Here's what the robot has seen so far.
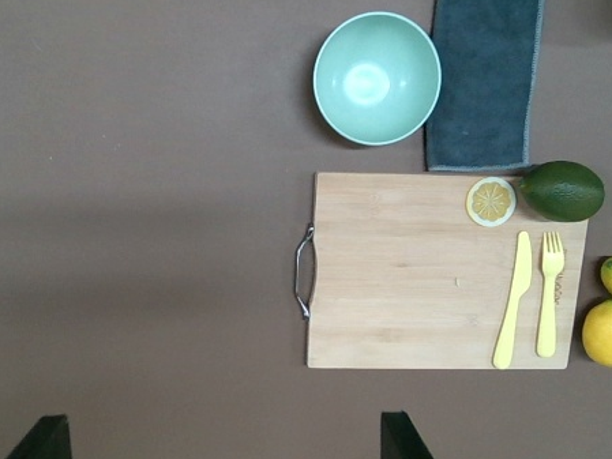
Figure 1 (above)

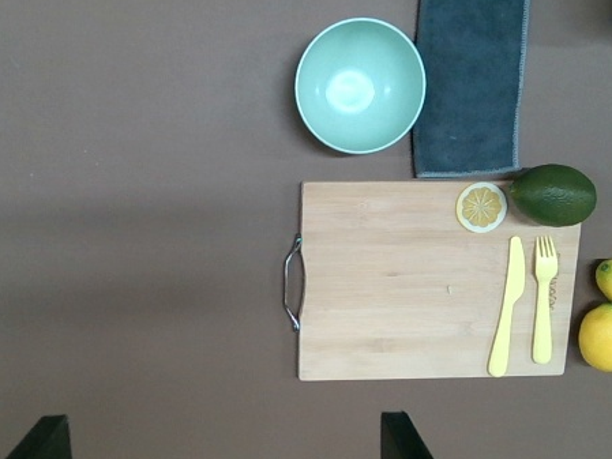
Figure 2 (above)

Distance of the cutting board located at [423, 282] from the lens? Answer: Approximately 62.4 centimeters.
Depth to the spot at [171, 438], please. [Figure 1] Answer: Approximately 64.1 centimeters.
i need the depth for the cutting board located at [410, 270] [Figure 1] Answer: Approximately 63.2 centimeters.
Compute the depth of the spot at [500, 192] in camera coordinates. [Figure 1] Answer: Approximately 62.7 centimeters.
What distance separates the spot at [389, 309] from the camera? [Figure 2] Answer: Approximately 62.4 centimeters.
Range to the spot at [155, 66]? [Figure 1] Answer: Approximately 56.5 centimeters.
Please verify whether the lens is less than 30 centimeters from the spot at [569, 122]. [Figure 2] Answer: Nope.
